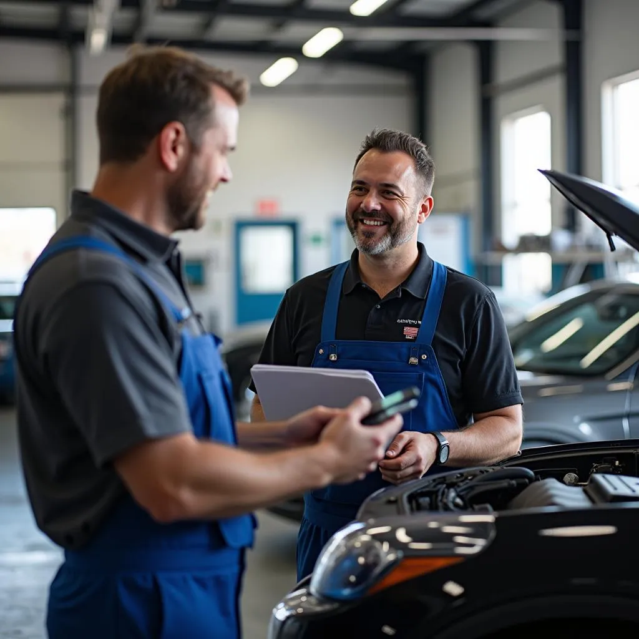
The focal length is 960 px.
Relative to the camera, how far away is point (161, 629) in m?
1.50

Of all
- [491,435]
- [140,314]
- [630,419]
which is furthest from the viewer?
[630,419]

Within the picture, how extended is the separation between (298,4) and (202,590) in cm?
1184

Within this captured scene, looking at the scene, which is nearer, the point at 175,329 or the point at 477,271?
the point at 175,329

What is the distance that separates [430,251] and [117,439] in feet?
37.7

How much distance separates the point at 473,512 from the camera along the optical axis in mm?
1851

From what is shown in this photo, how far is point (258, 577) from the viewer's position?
4.61 meters

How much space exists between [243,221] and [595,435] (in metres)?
11.7

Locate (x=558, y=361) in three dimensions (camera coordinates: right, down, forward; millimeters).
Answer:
(1216, 214, 4895)

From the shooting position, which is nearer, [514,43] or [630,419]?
[630,419]

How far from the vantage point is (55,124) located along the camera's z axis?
48.6ft

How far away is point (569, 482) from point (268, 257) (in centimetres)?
1344

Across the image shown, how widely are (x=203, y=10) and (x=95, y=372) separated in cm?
1225

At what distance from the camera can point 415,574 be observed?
175cm

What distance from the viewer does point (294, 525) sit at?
5.66m

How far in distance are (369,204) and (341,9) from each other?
1097 cm

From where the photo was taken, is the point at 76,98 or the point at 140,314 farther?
the point at 76,98

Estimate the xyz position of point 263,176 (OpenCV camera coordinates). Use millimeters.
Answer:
(-916, -2323, 15625)

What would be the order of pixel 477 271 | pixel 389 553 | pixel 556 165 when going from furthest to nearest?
pixel 477 271, pixel 556 165, pixel 389 553

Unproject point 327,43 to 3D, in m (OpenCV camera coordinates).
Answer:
(0.09, -3.34, 11.66)

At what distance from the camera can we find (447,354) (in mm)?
2387

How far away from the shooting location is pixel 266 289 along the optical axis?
623 inches

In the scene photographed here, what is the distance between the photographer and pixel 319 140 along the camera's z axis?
15773 mm
